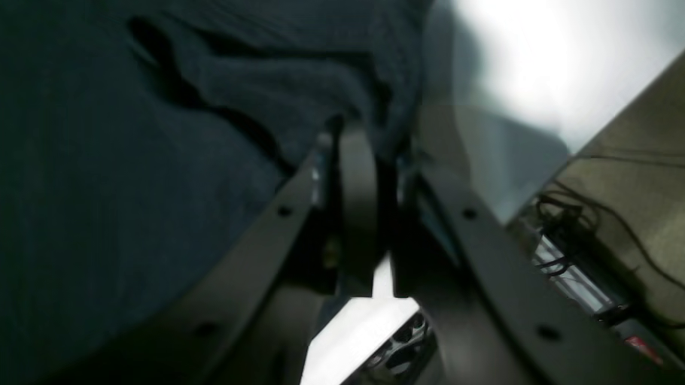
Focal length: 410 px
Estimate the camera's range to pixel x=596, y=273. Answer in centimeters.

Pixel x=596, y=273 sits about 74.1 centimeters away.

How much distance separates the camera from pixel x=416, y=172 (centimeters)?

About 9.5 centimeters from the camera.

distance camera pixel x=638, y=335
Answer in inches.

Its depth is about 27.8 inches.

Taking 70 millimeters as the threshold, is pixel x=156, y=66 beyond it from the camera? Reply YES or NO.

YES

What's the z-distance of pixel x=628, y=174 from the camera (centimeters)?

Roughly 71.4 centimeters.

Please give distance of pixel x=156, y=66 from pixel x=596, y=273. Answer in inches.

It comes to 32.2 inches.

